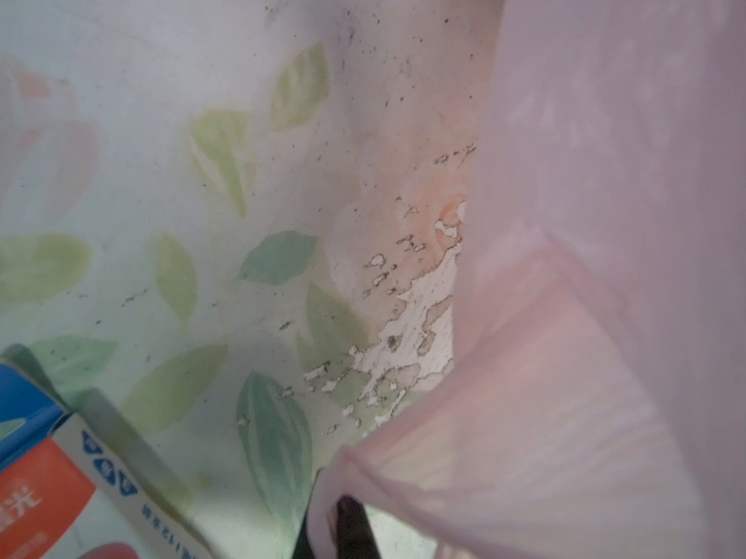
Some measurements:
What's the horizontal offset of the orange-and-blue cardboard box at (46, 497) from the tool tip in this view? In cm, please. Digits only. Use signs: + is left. 7.0
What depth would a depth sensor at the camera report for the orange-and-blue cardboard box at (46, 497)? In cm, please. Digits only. 8.2
